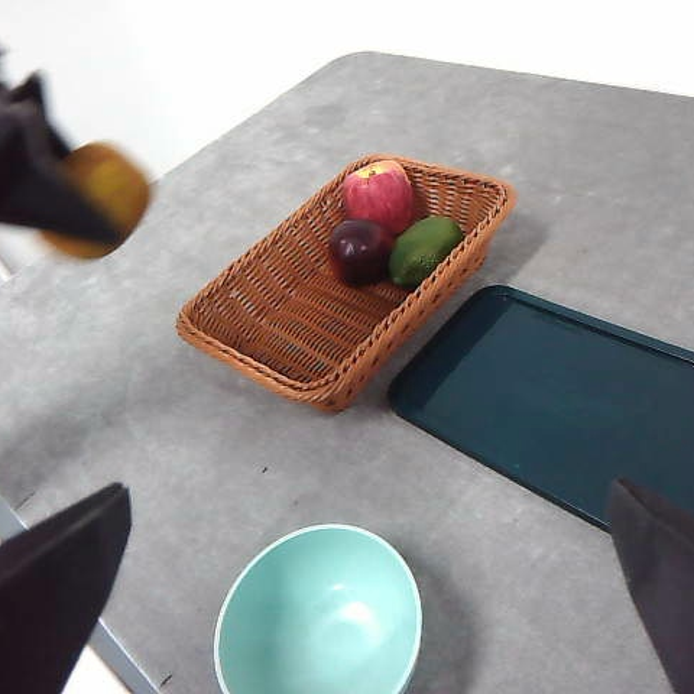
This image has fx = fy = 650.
Horizontally, the plate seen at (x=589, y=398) is offset from the gripper to the right.
The plate lies ahead of the gripper tips, along the gripper axis, by thirty-four centimetres.
